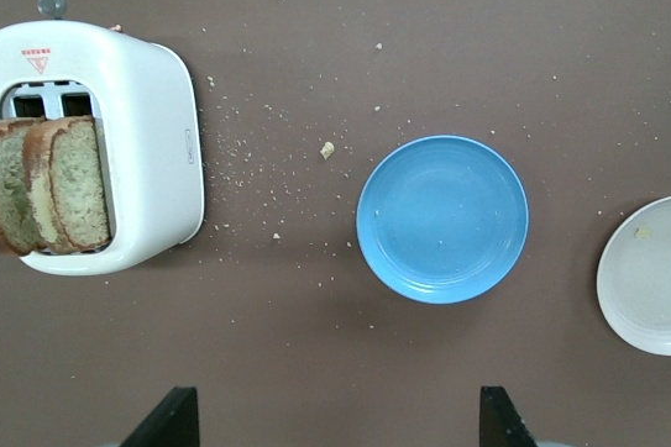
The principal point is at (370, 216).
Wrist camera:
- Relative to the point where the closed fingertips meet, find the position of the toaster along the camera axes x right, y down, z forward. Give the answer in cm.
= (-26.0, -18.6, 23.2)
